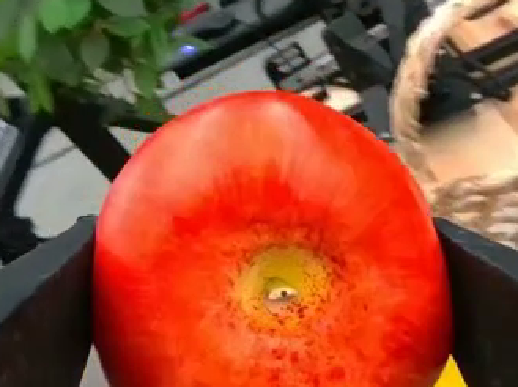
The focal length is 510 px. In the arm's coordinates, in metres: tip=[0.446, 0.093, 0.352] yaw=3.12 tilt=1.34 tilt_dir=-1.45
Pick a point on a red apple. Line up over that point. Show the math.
Red apple: at (273, 326)
Spot straight below the gripper: (273, 237)
Offset right in the image ≈ 0.001 m
Offset up in the image ≈ -0.026 m
Image right, in the arm's axes = (cos(yaw), sin(yaw)) = (cos(3.12), sin(3.12)) = (-1.000, 0.022)
Image up, in the arm's axes = (-sin(yaw), cos(yaw)) = (-0.022, -1.000)
Move = offset right · image right + offset up · image up = 0.001 · (-1.000, 0.022) + (-0.026) · (-0.022, -1.000) = (0.000, 0.026) m
Goal = tip + move = (0.446, 0.093) + (0.000, 0.026) = (0.446, 0.119) m
Distance to move = √(0.000² + 0.026²) = 0.026 m
Lined up to begin with (within 0.02 m)? 0.026 ≥ 0.02, so no
